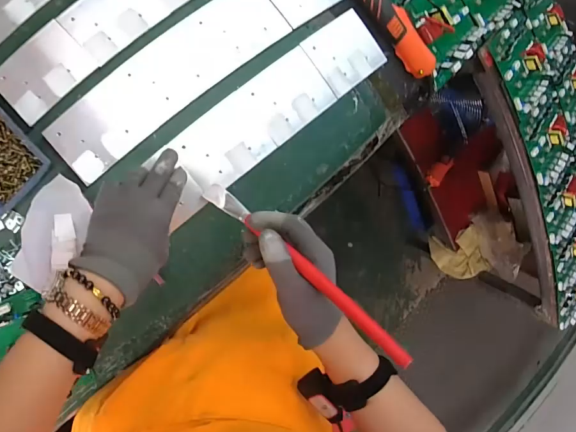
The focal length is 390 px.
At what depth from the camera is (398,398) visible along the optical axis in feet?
1.22

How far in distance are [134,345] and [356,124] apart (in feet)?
1.42

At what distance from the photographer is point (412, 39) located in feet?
1.70

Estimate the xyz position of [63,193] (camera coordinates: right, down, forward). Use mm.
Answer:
(-263, -32, 412)

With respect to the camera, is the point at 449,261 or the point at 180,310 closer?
the point at 180,310

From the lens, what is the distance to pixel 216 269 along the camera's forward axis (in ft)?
1.68

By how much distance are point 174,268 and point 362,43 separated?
397 mm

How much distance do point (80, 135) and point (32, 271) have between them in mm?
166

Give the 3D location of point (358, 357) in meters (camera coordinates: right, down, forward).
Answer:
(0.079, 0.142, 0.388)

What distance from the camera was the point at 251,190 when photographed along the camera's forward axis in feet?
1.61

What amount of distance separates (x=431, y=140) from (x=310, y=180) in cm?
74.7

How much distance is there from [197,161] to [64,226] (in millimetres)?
180

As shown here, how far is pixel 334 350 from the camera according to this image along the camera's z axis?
389 mm

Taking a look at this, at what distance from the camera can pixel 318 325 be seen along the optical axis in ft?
1.26

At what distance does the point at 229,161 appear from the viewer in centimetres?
46.1

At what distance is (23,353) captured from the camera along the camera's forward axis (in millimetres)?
263

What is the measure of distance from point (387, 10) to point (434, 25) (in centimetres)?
9.8

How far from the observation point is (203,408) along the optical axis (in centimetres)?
36.4

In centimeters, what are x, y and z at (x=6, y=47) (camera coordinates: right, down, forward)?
(-30.6, -21.4, 34.2)
